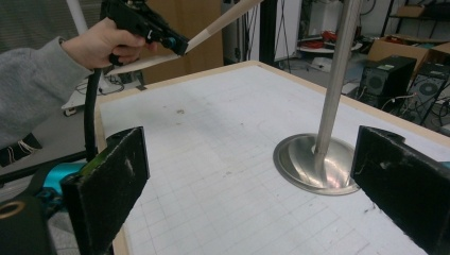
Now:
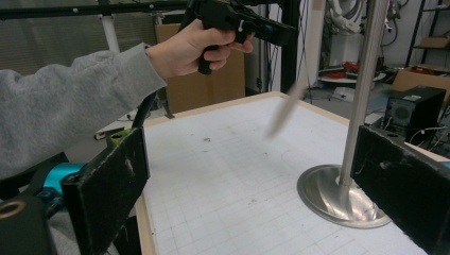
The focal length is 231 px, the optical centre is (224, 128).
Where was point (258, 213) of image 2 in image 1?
[233, 185]
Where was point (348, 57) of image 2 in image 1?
[327, 26]
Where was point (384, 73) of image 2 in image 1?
[361, 43]
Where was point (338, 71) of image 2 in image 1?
[316, 41]
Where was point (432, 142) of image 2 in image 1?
[401, 110]
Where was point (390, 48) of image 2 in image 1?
[367, 17]
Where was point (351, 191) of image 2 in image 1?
[326, 160]
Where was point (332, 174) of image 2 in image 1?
[308, 143]
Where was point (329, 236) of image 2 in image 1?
[303, 205]
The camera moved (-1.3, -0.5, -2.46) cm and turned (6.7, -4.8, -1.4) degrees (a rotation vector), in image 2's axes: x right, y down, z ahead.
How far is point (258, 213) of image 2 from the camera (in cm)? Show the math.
In image 1: (233, 185)
Lens distortion: small
Without the rotation = (233, 185) rotated by (-6.7, 4.8, 1.4) degrees = (251, 216)
Parallax in x = 251 - 258 = -7 px, too small to triangulate
Depth by eye: about 34.7 cm
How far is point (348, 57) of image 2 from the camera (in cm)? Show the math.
In image 1: (327, 26)
Lens distortion: small
Without the rotation = (327, 26) rotated by (-6.7, 4.8, 1.4) degrees = (348, 56)
Parallax in y = 56 - 57 = -1 px, too small to triangulate
Depth by eye: about 331.8 cm
